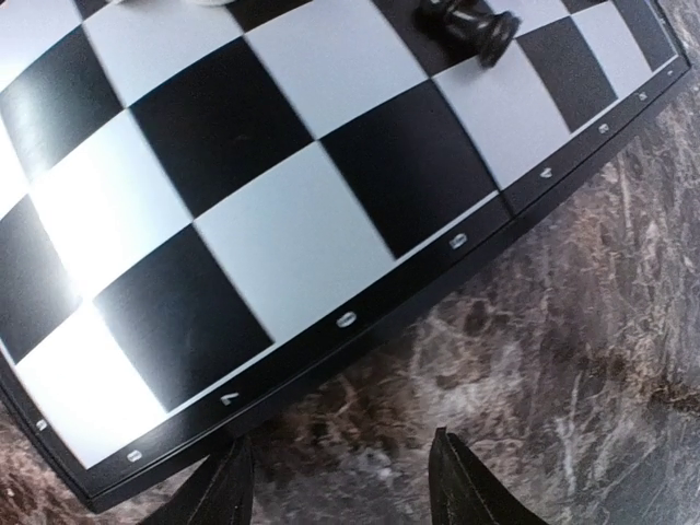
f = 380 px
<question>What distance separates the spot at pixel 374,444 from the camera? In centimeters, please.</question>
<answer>10.2 cm.</answer>
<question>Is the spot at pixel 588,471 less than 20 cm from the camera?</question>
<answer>Yes.</answer>
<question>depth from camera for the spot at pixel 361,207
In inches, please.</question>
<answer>3.5 in.</answer>
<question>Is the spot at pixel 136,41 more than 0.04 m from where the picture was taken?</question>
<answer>Yes.</answer>
